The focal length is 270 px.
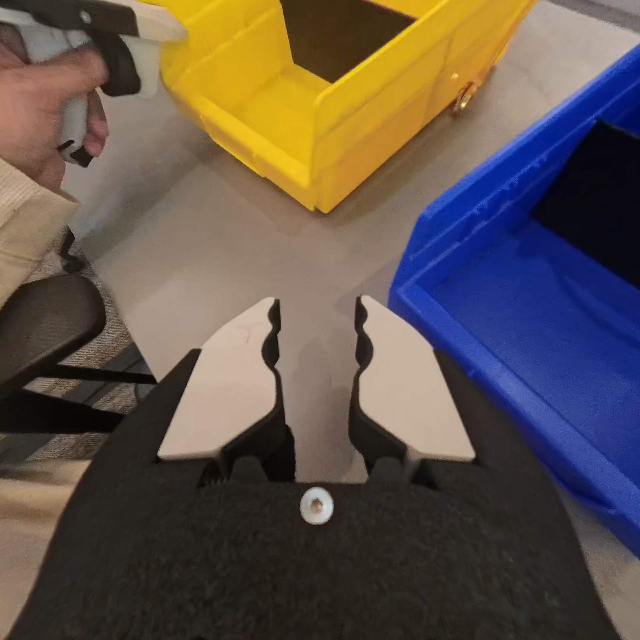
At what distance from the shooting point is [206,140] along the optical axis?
0.983ft

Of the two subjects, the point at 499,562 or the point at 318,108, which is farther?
the point at 318,108

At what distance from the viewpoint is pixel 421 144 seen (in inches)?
10.35

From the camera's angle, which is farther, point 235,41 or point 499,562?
point 235,41

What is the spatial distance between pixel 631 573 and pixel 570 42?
466 mm

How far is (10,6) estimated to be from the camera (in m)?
0.159

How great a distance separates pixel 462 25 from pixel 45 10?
0.879 feet

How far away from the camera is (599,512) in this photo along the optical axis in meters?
0.125

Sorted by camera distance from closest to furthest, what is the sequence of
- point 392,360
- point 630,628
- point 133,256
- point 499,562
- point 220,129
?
point 499,562
point 392,360
point 630,628
point 220,129
point 133,256

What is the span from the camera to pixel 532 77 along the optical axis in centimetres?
27.5

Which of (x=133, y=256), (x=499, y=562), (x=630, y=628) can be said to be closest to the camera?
(x=499, y=562)

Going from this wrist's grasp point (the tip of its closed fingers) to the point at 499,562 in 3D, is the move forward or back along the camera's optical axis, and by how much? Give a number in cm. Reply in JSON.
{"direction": "back", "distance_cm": 10.0}

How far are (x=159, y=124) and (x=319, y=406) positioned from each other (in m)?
0.371

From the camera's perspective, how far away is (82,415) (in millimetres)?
369

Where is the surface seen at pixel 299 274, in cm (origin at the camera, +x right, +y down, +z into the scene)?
(-1.8, -3.9, 23.1)

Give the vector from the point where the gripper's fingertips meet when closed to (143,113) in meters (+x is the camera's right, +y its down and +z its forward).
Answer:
(-0.214, -0.241, 0.184)

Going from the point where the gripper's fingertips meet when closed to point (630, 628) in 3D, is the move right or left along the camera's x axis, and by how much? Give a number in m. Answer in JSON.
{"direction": "right", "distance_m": 0.161}

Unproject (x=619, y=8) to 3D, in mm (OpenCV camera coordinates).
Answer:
(328, -342, 294)

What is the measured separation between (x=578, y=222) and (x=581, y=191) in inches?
0.92

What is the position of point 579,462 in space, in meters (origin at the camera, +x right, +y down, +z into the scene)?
(0.118, 0.065, 0.122)

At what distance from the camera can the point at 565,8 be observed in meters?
0.304

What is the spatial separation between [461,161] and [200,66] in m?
0.268

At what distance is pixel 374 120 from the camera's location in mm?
192

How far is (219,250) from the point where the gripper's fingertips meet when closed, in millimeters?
150

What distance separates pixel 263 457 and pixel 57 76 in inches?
11.70

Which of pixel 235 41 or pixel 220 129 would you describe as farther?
pixel 235 41

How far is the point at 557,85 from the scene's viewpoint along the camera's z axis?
0.267 metres
